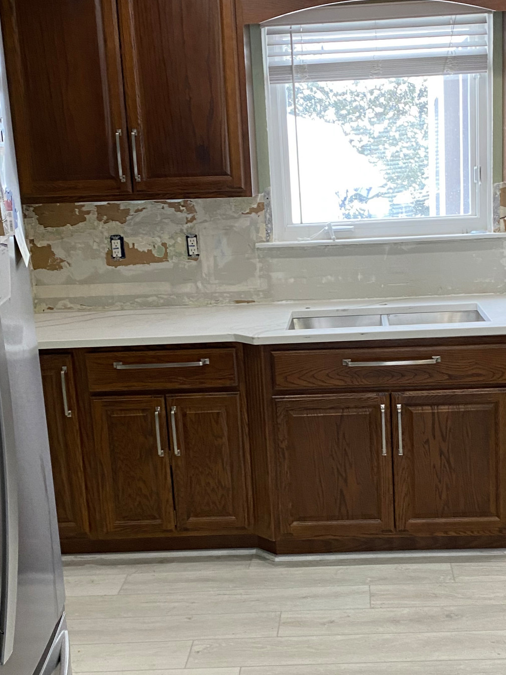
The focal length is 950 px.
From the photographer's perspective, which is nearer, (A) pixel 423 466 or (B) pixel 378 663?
(B) pixel 378 663

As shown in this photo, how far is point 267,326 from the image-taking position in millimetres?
3570

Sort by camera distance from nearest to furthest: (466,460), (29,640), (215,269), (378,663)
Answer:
(29,640) → (378,663) → (466,460) → (215,269)

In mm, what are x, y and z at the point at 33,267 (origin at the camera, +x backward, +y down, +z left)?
(-4174, -292, 927)

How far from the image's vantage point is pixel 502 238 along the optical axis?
3905mm

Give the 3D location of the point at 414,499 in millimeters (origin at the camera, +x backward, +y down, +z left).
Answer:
(-3473, 602, -599)

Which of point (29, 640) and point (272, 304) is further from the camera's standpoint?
point (272, 304)

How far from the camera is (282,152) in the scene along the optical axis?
4026mm

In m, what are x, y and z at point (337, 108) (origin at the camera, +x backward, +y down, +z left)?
(-3.97, -0.94, -0.35)

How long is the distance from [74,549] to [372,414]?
1.29m

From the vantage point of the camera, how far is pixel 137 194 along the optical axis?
376cm

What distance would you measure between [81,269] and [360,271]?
3.87 ft

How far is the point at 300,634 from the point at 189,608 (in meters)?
0.45

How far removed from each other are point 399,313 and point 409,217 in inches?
16.9

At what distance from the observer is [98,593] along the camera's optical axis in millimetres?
3432

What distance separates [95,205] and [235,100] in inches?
31.5

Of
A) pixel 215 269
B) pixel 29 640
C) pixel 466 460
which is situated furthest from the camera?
pixel 215 269

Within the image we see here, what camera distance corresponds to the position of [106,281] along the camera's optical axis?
4131 millimetres

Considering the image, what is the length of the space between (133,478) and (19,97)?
1.49m

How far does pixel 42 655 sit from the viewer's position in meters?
1.60

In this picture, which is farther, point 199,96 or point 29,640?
point 199,96

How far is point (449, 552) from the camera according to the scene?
353 centimetres

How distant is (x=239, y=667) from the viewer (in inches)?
111
